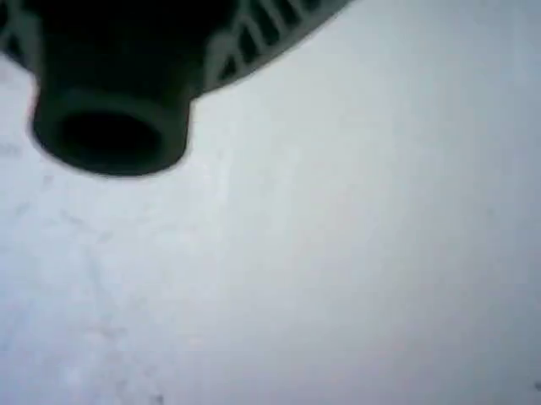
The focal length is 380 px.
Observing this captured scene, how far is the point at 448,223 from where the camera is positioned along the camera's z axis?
0.819 feet

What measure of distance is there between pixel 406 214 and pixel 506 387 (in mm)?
149

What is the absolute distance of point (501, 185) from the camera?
24.5cm

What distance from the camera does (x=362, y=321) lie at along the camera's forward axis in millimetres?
263

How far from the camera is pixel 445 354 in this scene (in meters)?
0.266

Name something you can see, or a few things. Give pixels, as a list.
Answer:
- dark sleeve (111, 135)

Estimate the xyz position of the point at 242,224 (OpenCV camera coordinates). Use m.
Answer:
(-0.015, 0.019, 0.252)

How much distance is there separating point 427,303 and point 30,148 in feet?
0.912

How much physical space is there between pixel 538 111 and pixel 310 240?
16.1cm

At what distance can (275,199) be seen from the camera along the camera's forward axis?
248mm

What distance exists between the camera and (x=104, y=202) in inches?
9.86

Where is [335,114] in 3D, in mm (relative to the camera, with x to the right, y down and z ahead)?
(43, -51, 239)

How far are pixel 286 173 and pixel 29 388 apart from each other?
24.0 cm

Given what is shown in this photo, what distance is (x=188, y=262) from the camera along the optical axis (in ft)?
0.843

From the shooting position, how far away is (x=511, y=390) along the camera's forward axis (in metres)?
0.271
